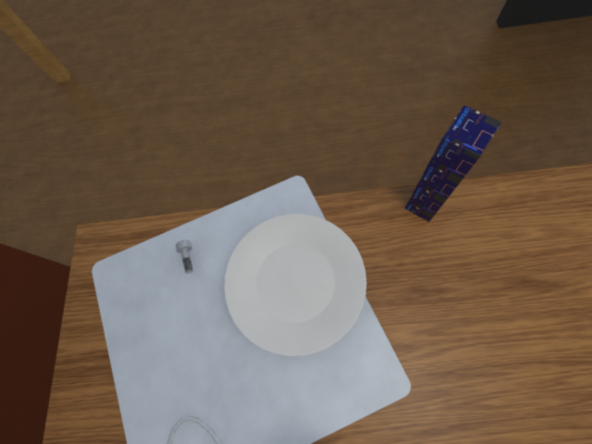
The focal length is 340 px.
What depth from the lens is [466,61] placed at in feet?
4.86

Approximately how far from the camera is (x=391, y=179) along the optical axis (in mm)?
1308

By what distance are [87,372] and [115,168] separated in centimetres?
117.2

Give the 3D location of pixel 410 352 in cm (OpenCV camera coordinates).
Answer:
(14.8, 17.0, 43.8)

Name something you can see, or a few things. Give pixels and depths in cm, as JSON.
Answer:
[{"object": "box", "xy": [451, 161], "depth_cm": 36.1}, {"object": "bolt", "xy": [185, 254], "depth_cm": 49.5}, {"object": "plate", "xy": [295, 285], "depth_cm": 47.8}]

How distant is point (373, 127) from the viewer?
140.2cm

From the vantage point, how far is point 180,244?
0.49 m

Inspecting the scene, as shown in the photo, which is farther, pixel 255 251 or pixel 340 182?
pixel 340 182

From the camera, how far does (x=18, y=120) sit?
158.6 centimetres

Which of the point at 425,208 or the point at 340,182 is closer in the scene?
the point at 425,208

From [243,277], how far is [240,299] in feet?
0.10

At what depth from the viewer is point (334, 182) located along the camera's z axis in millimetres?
1325

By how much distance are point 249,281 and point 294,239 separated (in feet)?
0.29

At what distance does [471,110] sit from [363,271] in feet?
0.76

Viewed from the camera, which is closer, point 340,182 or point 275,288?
point 275,288

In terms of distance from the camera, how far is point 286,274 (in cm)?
48.5

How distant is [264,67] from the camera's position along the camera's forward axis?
1.57m

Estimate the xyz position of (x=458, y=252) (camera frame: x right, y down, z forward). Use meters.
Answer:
(0.231, 0.043, 0.480)
